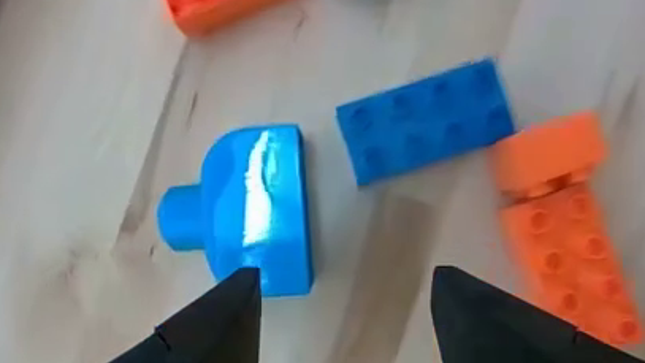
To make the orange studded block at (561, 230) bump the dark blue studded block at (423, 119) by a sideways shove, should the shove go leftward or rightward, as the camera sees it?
Leftward.

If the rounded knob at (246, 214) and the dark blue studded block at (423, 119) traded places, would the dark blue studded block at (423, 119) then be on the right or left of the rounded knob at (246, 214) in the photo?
Left.

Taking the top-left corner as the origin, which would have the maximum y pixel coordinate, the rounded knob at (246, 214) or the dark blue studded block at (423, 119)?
The rounded knob.

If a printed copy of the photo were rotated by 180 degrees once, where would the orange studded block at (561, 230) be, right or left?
Left.

